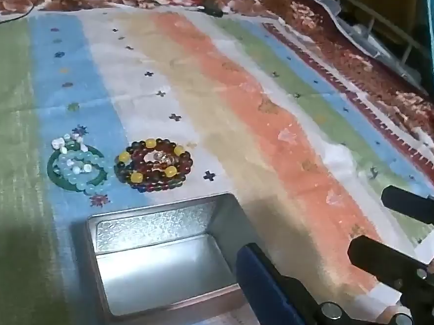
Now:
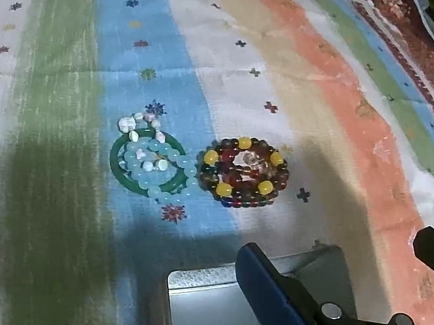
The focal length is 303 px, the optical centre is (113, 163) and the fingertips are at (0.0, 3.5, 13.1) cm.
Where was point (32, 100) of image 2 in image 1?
out of view
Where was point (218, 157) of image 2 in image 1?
[130, 156]
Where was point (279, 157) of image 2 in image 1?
[181, 149]
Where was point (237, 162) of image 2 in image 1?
[147, 159]
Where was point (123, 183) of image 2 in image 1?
[58, 184]
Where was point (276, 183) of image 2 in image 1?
[180, 167]
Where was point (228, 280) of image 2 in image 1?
[148, 243]
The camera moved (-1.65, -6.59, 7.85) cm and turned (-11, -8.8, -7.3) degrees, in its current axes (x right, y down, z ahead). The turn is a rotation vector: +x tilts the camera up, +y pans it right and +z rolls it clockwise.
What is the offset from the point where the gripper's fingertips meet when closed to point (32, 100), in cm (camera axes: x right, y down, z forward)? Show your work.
Same point in image 1: out of view, so can't triangulate
Depth ≈ 31.9 cm
Right of the camera ≈ -8.9 cm
Down from the camera ≈ -7.0 cm
From the fingertips = (right, down, depth) - fingertips = (-8.9, -7.0, 31.9) - (0.0, 3.5, 13.1) = (-8.9, -10.5, 18.8) cm
Between the fingers? no
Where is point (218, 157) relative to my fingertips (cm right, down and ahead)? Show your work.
Same point in image 1: (130, 156)
Lens distortion: small
With the camera's turn undone = (130, 156) rotated by (11, 8.8, 7.3) degrees = (183, 101)
Shift in y = 101 - 157 = -56 px
Pixels from centre = 101 - 163 = -62 px
Depth = (focal length * move down - pixels from centre * move ahead) / shift = (303 * (-6.59) - (-62) * 7.85) / (-56) = (-1996.77 - (-486.7)) / (-56) = -1510.07 / (-56) = 27.0 cm
Right of the camera ≈ 9.8 cm
Down from the camera ≈ -0.6 cm
From the fingertips = (right, down, depth) - fingertips = (9.8, -0.6, 27.0) - (0.0, 3.5, 13.1) = (9.8, -4.1, 13.9) cm
Between the fingers? no
